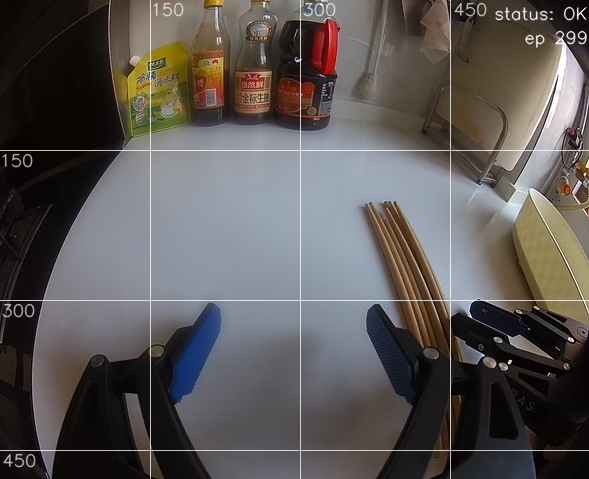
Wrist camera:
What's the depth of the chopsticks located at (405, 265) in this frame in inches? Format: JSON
{"estimate_in": 7}
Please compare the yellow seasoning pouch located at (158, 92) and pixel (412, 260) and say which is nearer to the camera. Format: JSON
{"estimate": "pixel (412, 260)"}
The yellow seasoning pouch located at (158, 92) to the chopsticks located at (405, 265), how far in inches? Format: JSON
{"estimate_in": 18}
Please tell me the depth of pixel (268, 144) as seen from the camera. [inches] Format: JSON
{"estimate_in": 12}
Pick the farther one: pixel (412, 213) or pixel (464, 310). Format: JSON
{"estimate": "pixel (412, 213)"}
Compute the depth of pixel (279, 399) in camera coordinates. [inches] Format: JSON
{"estimate_in": 4}
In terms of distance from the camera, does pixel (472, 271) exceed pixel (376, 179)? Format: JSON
{"estimate": false}
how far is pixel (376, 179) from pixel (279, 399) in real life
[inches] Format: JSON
{"estimate_in": 10}
